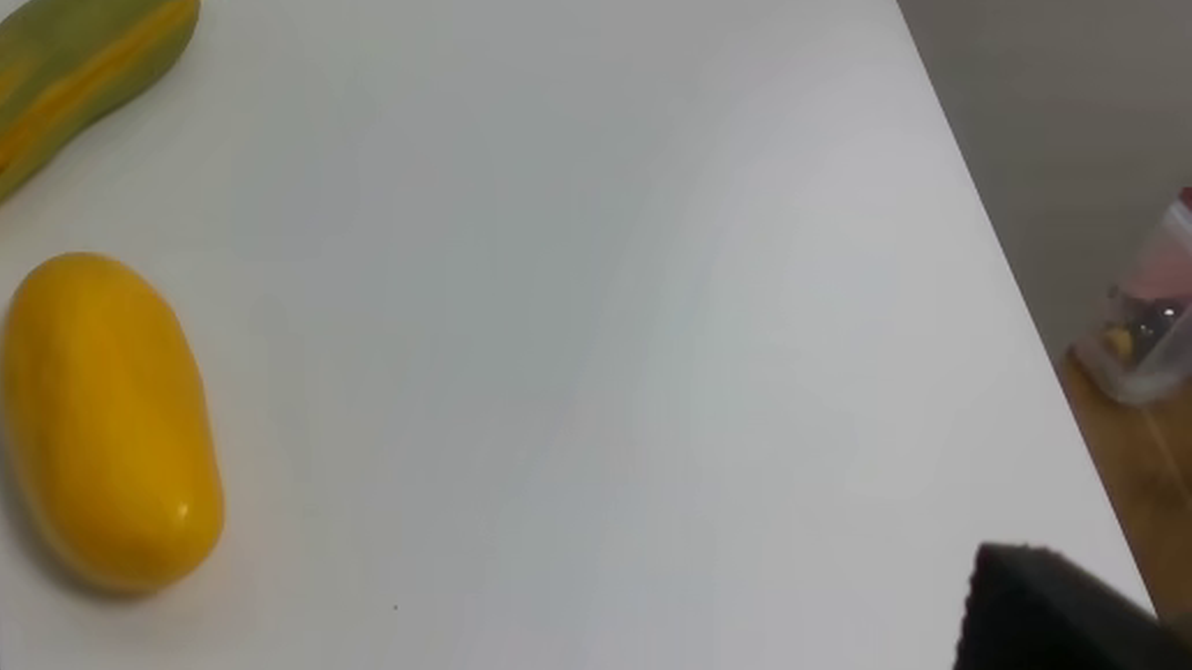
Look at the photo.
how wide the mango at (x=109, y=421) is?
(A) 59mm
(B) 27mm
A

